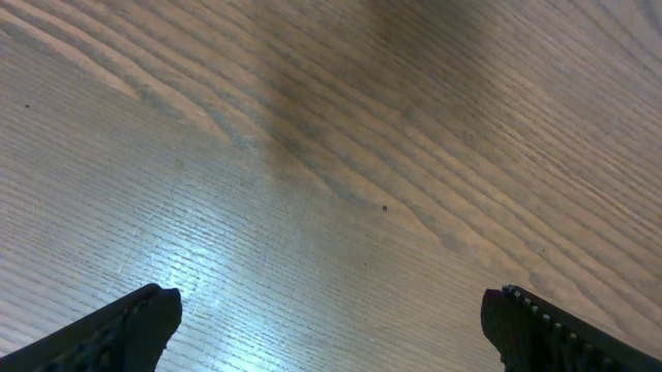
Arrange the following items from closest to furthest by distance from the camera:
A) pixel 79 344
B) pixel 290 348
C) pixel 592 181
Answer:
pixel 79 344 → pixel 290 348 → pixel 592 181

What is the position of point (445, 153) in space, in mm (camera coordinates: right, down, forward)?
(79, -24, 238)

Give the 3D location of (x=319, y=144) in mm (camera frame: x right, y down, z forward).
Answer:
(-10, -28, 224)

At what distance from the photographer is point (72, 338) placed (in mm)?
64

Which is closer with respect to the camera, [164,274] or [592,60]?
[164,274]

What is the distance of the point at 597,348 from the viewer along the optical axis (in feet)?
0.20

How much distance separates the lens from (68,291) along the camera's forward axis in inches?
8.24

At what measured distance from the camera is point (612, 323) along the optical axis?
275mm

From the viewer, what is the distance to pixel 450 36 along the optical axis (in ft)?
0.76

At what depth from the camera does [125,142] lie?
8.12 inches

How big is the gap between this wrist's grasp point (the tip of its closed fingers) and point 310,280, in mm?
141

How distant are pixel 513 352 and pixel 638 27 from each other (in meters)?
0.30

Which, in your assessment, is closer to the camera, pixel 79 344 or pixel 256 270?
pixel 79 344

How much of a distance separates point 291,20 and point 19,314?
0.25m

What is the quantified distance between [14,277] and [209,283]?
11.5 cm

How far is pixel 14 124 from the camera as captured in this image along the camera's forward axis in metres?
0.20

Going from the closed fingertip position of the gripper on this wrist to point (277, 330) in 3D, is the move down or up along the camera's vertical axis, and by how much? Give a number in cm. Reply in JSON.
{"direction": "down", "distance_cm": 6.6}

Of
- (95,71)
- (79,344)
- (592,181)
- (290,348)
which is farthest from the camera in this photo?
(592,181)

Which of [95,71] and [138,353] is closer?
[138,353]

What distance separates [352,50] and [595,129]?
19.7cm

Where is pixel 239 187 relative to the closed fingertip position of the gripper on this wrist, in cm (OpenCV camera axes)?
(-6.0, -3.3, 12.4)

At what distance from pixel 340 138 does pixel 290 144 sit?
3.4 cm

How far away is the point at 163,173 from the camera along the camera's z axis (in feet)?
0.69

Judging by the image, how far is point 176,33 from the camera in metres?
0.20

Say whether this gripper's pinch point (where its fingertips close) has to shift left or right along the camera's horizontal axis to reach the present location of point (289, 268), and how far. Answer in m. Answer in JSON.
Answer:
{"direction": "left", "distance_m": 0.029}

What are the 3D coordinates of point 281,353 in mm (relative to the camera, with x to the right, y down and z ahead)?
(-36, 117, 234)

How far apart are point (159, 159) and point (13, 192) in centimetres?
8.6
